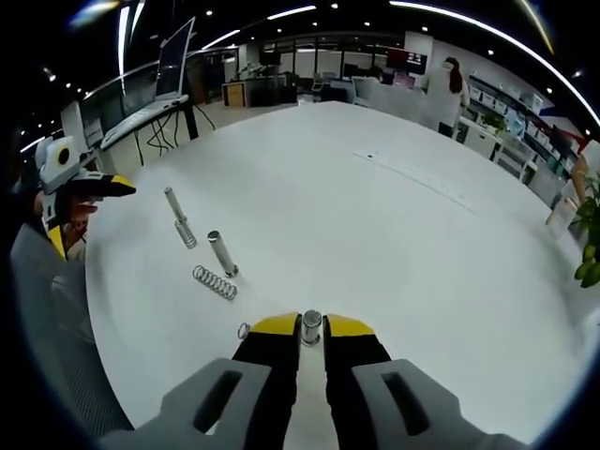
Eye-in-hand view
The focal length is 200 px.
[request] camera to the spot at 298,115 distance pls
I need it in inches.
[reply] Approximately 25.5 in
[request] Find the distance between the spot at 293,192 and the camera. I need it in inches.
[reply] Approximately 11.7 in
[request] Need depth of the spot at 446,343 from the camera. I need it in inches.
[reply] Approximately 5.4 in
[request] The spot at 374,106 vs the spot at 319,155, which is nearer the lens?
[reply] The spot at 319,155
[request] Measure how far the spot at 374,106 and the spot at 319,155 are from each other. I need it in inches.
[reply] Approximately 34.6 in
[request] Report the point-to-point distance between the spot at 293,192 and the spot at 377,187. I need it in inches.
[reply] Approximately 5.6 in
